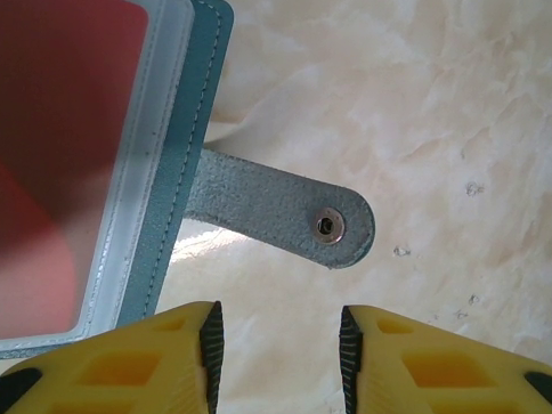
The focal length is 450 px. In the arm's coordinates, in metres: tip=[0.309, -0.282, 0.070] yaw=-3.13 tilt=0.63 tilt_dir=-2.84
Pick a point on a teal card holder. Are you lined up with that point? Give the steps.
Teal card holder: at (201, 55)
Where the gripper would land if lowered vertically: (179, 232)
Offset right in the picture ≈ 0.007 m
Offset up in the picture ≈ 0.053 m
Picture right, in the arm's axes = (cos(yaw), sin(yaw)) = (cos(-3.13), sin(-3.13)) = (-1.000, -0.012)
Picture up, in the arm's axes = (-sin(yaw), cos(yaw)) = (0.012, -1.000)
Move = offset right × picture right + offset up × picture up = 0.007 × (-1.000, -0.012) + 0.053 × (0.012, -1.000) = (-0.006, -0.053) m
Goal = tip + move = (0.309, -0.282) + (-0.006, -0.053) = (0.303, -0.335) m
Distance to move = √((-0.006)² + (-0.053)²) = 0.053 m
Lined up (within 0.02 m)? 0.053 ≥ 0.02, so no
